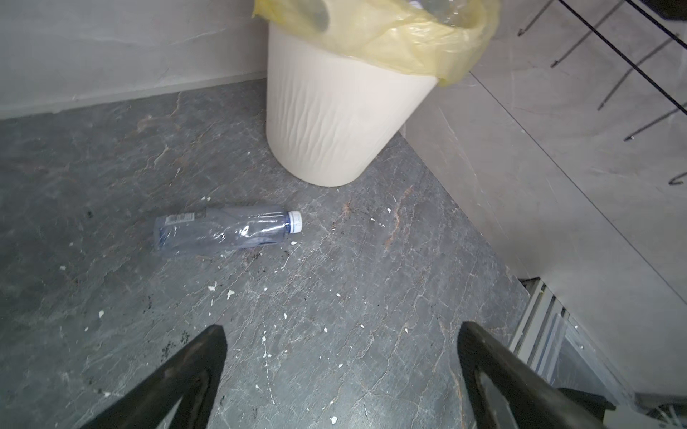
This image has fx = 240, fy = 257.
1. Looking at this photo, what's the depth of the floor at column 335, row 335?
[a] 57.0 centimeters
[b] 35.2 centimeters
b
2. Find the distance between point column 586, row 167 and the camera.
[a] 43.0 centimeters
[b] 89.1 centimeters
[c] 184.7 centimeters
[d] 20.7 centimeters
a
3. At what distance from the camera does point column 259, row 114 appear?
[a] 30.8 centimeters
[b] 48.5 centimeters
b
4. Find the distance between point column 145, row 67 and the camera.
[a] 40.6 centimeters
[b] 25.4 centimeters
a
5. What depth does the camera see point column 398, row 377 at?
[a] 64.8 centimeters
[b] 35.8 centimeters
b
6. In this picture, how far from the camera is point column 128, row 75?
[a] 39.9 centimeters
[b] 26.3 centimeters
a
